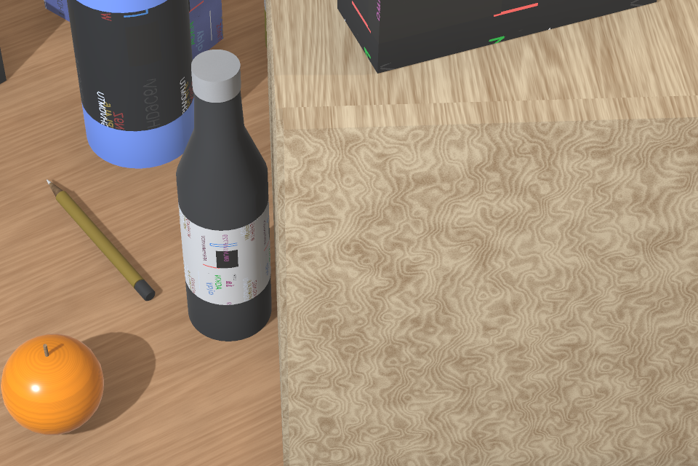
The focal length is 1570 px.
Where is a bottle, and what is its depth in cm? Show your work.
Pixel: (224, 208)
Edges: (178, 196), (267, 194)
Apparent size = √((267 − 178)² + (196 − 194)²) = 89 px
True size ≈ 5.8 cm
Depth = focal length × true size ÷ apparent size = 1570 × 5.8 ÷ 89 = 102.3 cm
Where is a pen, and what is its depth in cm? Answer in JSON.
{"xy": [103, 243], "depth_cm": 115.7}
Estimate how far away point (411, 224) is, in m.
0.842
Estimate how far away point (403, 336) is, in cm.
91.2
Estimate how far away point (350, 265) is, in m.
0.863
